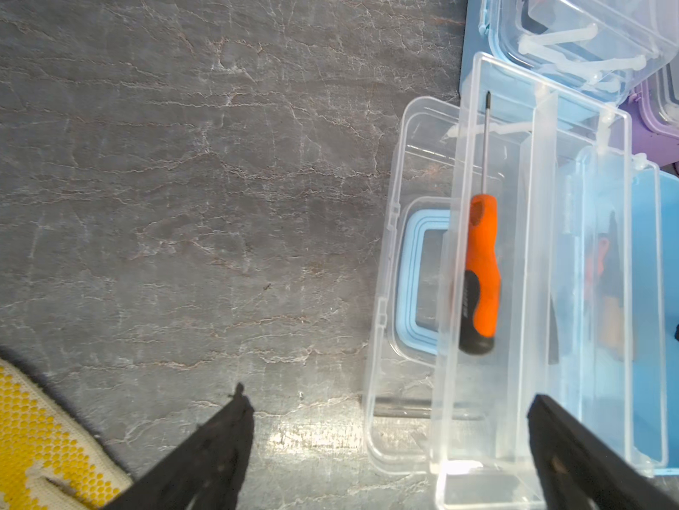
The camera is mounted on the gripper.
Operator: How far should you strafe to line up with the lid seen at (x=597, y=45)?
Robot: 7.1 in right.
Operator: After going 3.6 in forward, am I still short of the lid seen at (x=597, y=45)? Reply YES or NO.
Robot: YES.
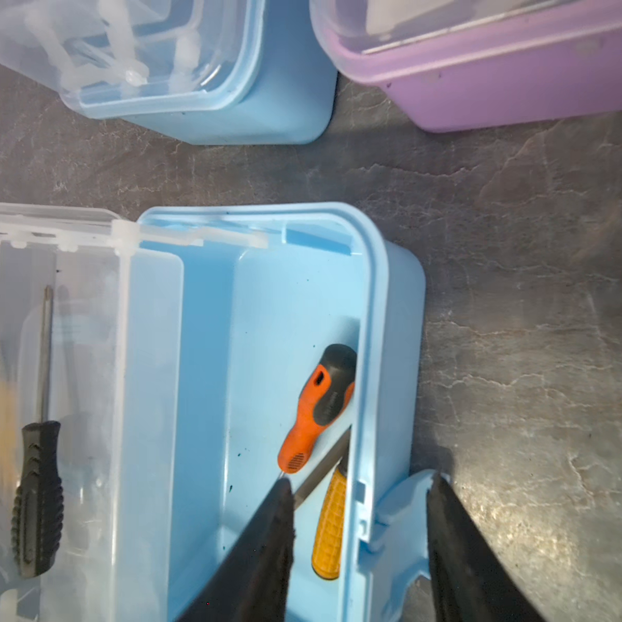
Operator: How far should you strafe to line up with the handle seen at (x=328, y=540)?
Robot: 0.6 in left.
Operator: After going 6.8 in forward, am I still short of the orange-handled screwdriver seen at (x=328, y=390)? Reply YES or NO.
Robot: NO.
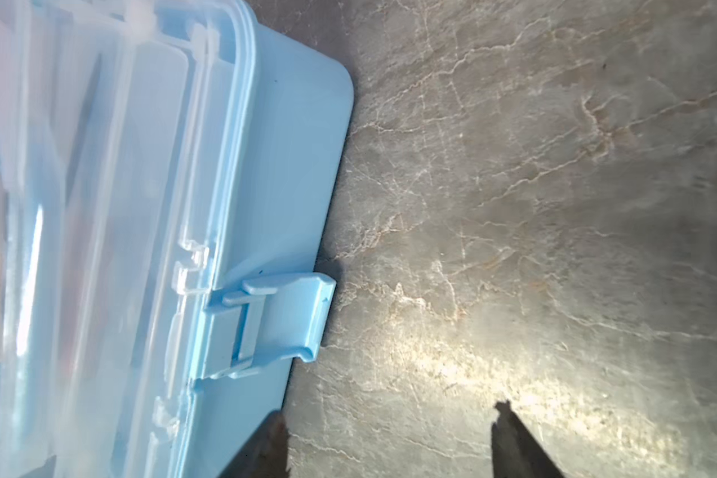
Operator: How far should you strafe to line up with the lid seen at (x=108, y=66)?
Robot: 3.4 in left.
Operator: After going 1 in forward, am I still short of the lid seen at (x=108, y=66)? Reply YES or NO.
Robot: YES.
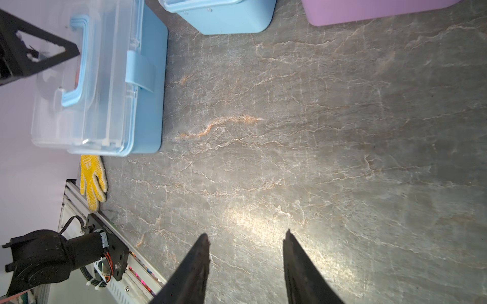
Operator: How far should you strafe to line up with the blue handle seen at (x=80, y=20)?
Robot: 10.0 in left.
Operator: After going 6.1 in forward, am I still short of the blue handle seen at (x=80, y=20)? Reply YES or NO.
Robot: YES.
